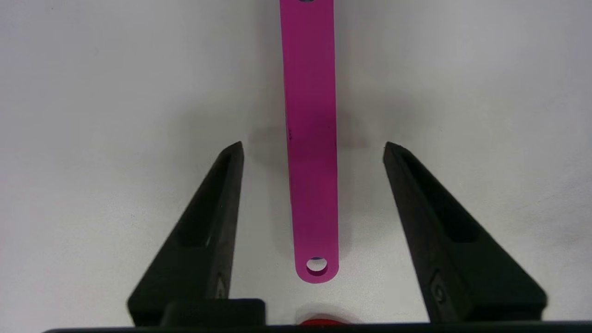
please estimate depth for the pink bar near (309, 139)
120 mm
Checking: how far is the spot at (72, 122) from my camera right now?
133 mm
I need the actual distance from the pink bar near (309, 139) to the spot at (568, 87), not the on-screen one.
116 mm
How do the spot at (475, 229) and the spot at (100, 199) compare, which is closer to the camera?
the spot at (475, 229)
Estimate the distance from the camera to the spot at (206, 129).
133 mm
